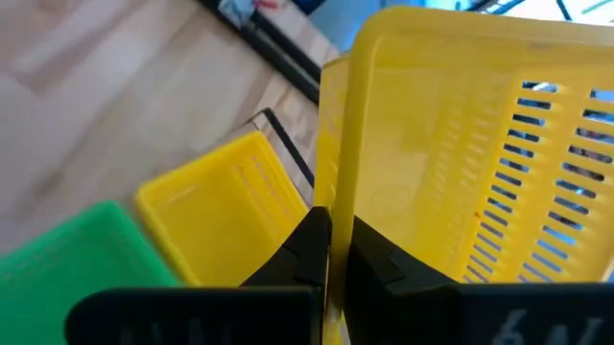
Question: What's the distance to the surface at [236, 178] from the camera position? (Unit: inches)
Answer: Around 12.4in

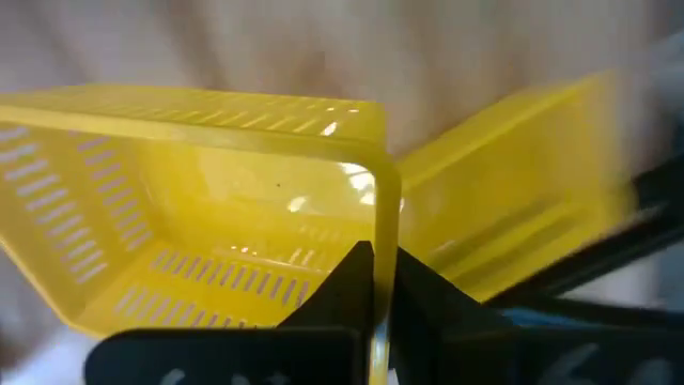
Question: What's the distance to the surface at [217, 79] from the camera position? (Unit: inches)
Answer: Around 8.8in

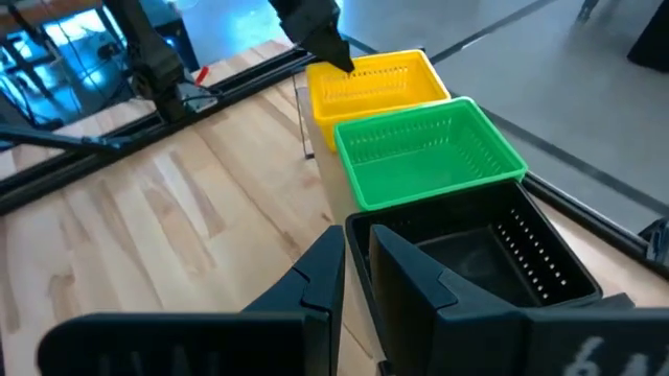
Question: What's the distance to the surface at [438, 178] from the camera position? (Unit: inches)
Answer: Around 14.6in

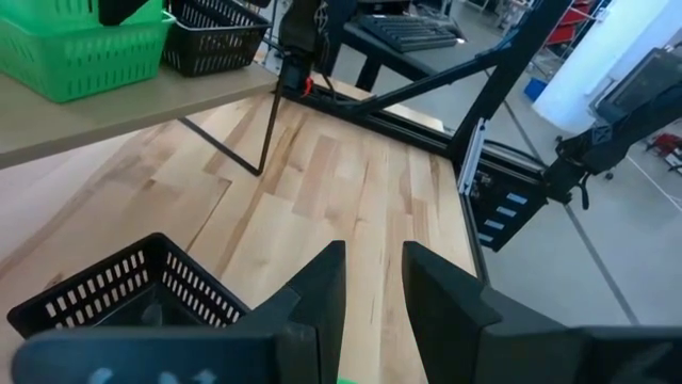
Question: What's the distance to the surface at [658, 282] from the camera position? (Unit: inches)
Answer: Around 91.6in

